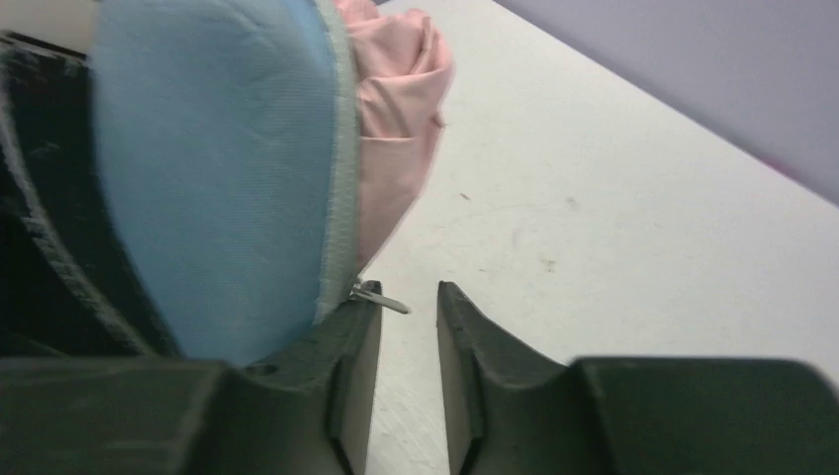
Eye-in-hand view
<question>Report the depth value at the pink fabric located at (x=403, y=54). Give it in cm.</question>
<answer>approx. 10.0 centimeters</answer>
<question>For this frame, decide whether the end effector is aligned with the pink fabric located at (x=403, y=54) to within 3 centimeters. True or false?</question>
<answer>false</answer>
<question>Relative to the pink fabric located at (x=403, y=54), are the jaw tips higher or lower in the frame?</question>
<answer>lower</answer>
